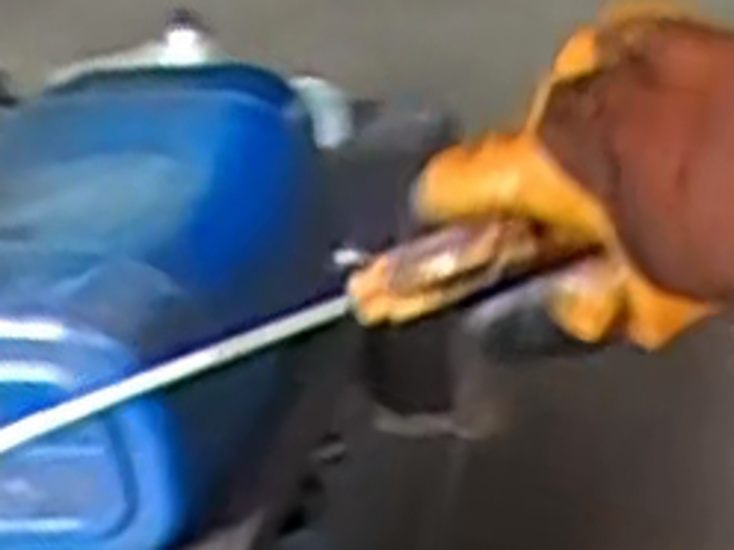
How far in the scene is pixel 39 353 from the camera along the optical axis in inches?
52.75

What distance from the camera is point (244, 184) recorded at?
1.56 metres

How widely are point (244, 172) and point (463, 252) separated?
1.07 meters

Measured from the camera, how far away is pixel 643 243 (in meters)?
0.49

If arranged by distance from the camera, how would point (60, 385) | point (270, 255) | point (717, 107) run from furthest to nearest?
point (270, 255) > point (60, 385) > point (717, 107)

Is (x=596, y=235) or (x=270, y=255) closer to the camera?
(x=596, y=235)

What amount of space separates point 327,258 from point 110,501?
1.275 feet

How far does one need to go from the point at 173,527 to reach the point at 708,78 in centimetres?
95.8

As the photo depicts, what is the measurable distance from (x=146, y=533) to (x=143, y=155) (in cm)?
32.5

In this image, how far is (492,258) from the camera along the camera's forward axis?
1.625 feet

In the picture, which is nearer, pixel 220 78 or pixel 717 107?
pixel 717 107

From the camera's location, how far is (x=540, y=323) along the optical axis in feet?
1.74

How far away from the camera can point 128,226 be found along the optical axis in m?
1.46

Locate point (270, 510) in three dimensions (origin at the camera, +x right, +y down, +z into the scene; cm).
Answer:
(-9.3, 23.1, 184.0)

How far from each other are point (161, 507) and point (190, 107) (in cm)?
37.9

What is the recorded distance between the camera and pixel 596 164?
48.6cm

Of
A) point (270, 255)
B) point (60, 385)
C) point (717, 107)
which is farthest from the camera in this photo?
point (270, 255)

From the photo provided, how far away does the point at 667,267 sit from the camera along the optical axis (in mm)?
495

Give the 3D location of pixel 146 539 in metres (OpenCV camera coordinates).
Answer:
(-0.162, 0.197, 1.410)

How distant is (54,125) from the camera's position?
1.65m

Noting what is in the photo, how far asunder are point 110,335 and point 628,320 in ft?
2.78

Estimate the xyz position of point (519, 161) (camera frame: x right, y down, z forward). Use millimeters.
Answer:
(41, -31, 501)
